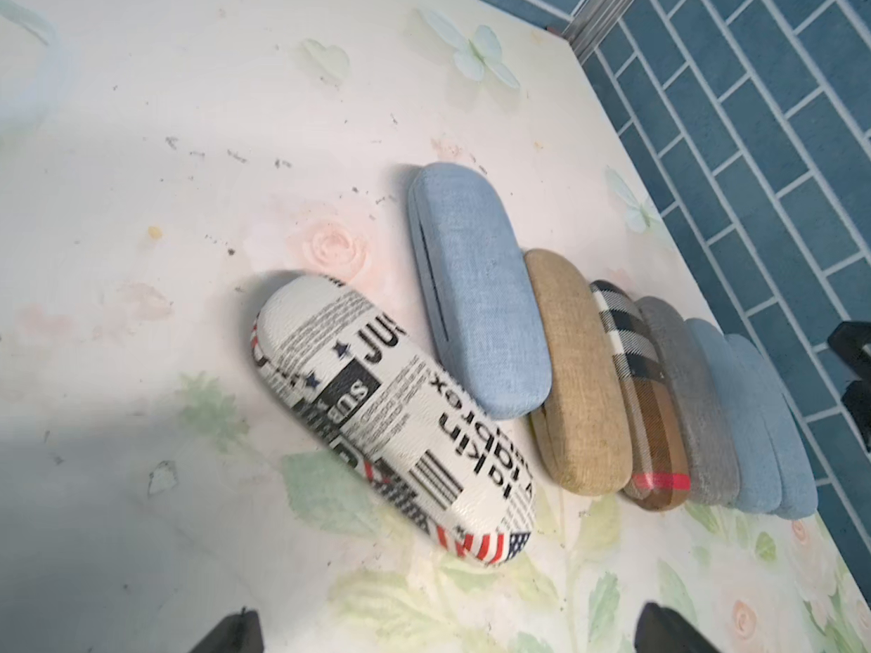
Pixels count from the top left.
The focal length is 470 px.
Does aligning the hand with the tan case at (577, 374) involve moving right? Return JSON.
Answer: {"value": true}
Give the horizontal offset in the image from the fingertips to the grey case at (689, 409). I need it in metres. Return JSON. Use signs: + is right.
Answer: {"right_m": 0.177}
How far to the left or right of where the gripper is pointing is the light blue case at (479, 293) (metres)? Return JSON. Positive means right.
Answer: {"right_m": 0.017}
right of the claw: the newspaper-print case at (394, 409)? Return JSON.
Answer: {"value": false}
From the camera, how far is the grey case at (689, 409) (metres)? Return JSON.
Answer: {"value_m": 0.344}
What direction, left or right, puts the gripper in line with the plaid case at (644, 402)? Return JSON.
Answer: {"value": "right"}
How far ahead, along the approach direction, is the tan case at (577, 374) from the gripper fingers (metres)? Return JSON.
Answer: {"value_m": 0.184}
